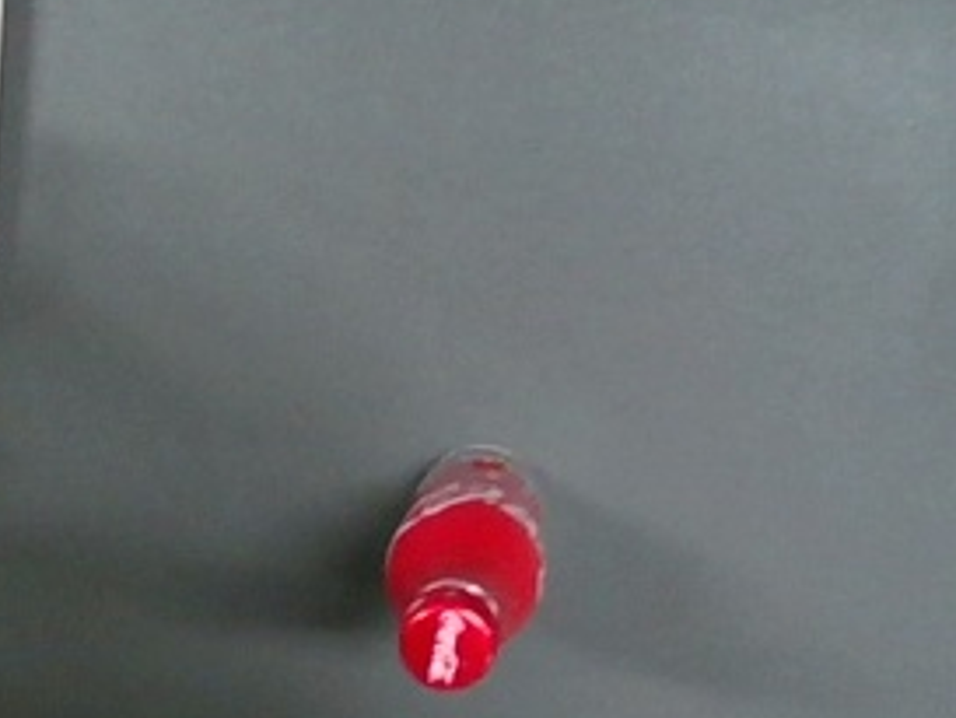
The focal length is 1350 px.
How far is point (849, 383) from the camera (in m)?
0.538
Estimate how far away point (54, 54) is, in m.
0.523
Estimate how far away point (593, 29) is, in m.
0.510
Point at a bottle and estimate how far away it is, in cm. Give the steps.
Pixel: (467, 569)
Edge pixels: (386, 569), (544, 569)
Size in pixels = 544 − 386 = 158 px
Real size ≈ 5.1 cm
Distance from the camera = focal length × real size ÷ size in pixels = 1350 × 5.1 ÷ 158 = 43.6 cm
